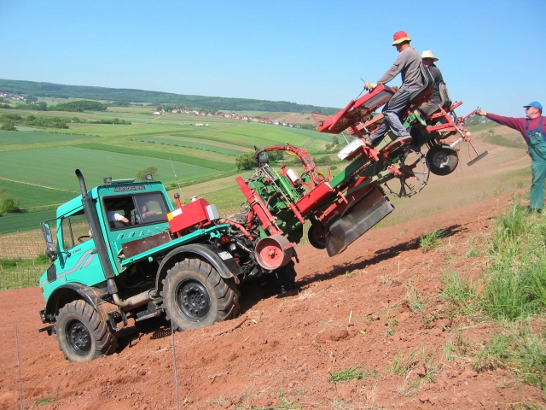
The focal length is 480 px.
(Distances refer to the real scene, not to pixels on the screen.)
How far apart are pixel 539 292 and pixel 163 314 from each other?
20.0 feet

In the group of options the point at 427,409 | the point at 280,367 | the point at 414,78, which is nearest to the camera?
the point at 427,409

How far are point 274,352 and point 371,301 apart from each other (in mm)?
1396

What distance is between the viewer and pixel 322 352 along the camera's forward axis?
484cm

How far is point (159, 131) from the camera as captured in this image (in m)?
65.8

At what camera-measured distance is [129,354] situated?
7.23 m

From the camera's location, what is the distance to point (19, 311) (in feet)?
42.1

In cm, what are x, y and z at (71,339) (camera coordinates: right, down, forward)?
(-327, 218, 784)

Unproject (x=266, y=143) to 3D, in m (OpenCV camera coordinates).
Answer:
(-0.66, -6.25, 49.53)

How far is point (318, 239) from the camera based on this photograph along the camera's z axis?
8.84 m

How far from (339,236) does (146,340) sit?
3595 mm

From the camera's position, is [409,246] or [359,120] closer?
[359,120]

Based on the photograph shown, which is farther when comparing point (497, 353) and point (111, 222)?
point (111, 222)

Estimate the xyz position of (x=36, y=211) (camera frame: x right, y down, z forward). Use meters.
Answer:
(-17.40, 0.47, 35.56)

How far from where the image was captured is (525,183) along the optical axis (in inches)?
568

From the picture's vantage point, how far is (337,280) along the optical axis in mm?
8039

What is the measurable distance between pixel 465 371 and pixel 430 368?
28cm

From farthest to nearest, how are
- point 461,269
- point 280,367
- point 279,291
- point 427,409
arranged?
point 279,291 > point 461,269 > point 280,367 > point 427,409

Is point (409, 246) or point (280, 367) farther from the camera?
point (409, 246)

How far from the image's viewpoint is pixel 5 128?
61.3m

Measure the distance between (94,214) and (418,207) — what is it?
478 inches

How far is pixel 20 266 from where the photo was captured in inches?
875

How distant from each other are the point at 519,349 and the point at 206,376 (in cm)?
306
